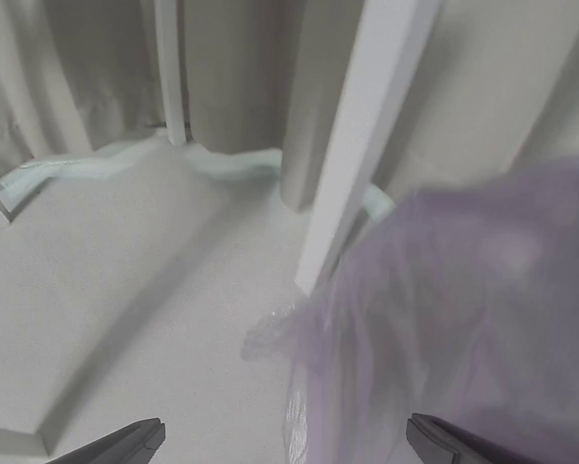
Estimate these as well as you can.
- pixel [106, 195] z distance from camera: 365 millimeters
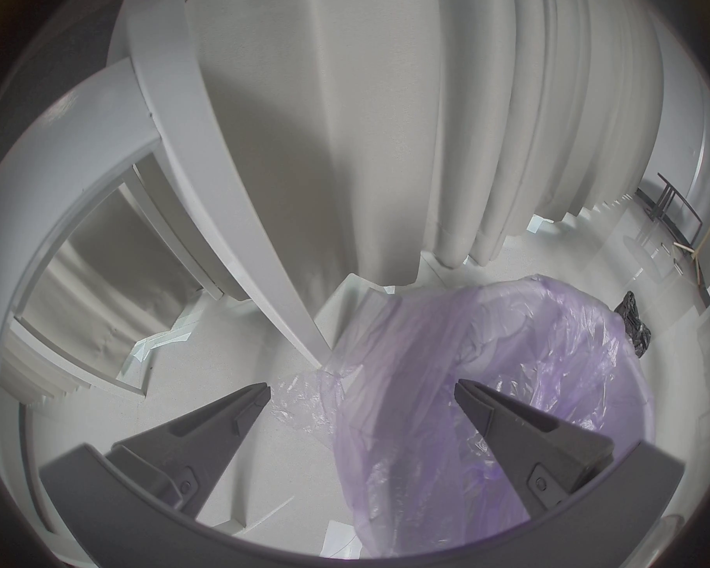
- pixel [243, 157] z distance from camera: 162 millimeters
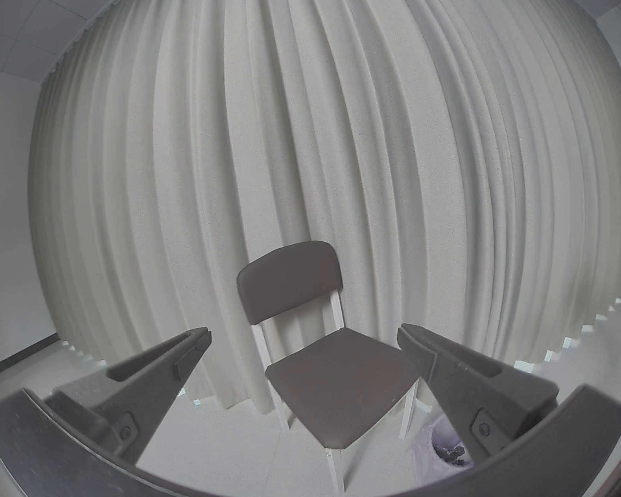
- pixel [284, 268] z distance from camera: 661 millimeters
